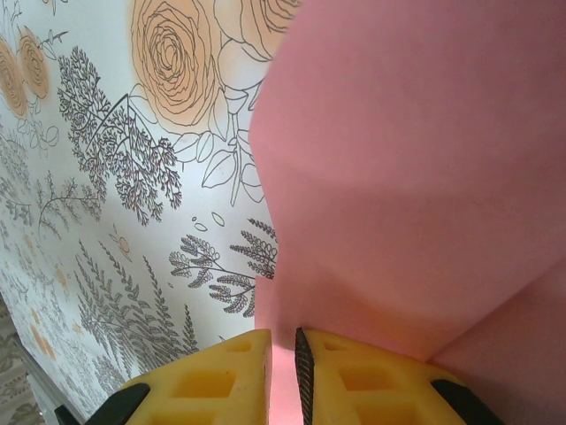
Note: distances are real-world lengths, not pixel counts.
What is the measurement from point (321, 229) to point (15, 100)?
0.20 meters

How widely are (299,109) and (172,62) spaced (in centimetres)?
4.5

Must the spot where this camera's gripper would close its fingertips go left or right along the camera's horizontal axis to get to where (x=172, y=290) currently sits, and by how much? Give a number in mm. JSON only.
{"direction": "left", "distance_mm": 46}

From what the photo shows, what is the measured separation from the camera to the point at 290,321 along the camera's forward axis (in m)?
0.09

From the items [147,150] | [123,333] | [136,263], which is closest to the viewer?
[147,150]

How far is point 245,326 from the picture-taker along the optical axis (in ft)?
0.36

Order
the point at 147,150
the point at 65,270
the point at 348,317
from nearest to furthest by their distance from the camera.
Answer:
the point at 348,317 → the point at 147,150 → the point at 65,270

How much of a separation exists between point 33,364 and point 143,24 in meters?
0.61

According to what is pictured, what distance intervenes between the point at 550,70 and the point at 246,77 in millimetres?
56

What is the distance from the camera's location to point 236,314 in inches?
4.35

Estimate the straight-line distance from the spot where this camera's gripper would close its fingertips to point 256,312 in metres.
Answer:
0.01

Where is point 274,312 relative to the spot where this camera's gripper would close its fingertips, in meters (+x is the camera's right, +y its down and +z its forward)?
(-0.004, -0.008, 0.003)

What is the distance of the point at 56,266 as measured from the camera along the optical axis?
9.31 inches

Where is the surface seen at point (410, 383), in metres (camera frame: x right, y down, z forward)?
(0.023, 0.031, 0.062)

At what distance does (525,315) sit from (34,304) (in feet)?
1.34

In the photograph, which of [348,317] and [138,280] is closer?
[348,317]

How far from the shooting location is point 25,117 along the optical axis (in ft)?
0.60

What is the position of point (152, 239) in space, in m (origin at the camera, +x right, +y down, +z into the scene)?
(-0.051, 0.010, 0.132)

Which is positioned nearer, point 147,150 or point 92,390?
point 147,150

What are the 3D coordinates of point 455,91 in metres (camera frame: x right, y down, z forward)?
(0.025, -0.018, 0.052)

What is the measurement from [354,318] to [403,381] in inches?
0.69

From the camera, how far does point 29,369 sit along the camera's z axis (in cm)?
55.5

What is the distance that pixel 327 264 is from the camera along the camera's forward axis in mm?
77

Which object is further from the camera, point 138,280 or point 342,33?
point 138,280

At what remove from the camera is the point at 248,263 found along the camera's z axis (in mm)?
98

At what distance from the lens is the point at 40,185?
20.3 centimetres

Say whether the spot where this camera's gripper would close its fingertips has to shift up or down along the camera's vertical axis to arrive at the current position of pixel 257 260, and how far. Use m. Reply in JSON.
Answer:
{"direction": "up", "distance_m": 0.022}
